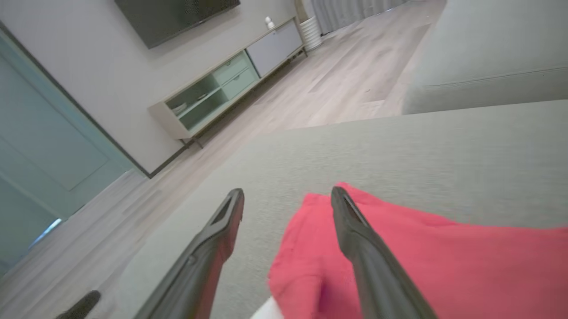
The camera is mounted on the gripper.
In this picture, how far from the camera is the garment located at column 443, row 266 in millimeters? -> 126 millimetres.
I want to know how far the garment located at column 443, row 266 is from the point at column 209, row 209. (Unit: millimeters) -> 357 millimetres.
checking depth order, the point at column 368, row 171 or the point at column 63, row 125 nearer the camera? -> The point at column 368, row 171.
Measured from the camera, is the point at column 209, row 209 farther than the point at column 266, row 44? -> No.
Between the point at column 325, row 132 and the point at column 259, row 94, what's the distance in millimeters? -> 2354 millimetres.
